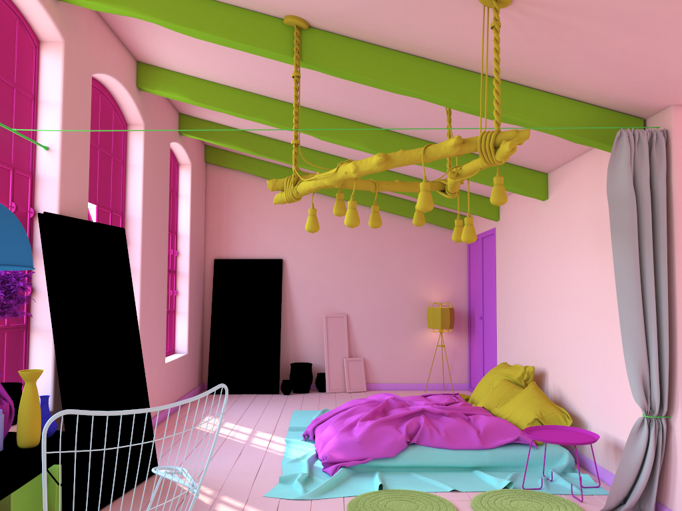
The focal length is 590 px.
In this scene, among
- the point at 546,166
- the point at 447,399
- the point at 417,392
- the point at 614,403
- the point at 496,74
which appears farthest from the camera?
the point at 417,392

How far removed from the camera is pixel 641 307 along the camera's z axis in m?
4.11

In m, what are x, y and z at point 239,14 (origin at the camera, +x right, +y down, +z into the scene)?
(-0.76, -1.86, 4.43)

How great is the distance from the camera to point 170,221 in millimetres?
8666

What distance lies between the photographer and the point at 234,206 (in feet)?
33.0

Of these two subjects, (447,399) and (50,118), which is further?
(447,399)

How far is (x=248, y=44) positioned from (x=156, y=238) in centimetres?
347

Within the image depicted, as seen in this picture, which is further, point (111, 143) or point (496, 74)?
point (111, 143)

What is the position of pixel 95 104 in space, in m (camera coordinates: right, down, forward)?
(-2.43, -1.56, 5.85)

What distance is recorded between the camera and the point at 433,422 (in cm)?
566

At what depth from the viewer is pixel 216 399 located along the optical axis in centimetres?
898

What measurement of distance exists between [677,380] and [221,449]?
166 inches

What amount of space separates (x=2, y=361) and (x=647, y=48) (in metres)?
4.72

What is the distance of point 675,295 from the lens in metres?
4.07

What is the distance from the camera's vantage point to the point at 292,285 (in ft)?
32.8

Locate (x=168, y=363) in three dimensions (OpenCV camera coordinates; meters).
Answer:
(-2.27, 1.34, 7.79)

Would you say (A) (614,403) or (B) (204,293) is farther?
(B) (204,293)

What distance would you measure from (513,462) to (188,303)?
5390mm

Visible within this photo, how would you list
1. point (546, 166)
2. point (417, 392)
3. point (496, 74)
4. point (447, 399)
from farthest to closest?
point (417, 392) → point (447, 399) → point (546, 166) → point (496, 74)

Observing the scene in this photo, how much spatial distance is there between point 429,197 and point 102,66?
3.69 metres

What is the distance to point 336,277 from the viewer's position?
10.0 meters

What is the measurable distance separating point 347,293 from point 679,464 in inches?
254

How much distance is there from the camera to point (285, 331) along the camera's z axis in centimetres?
996
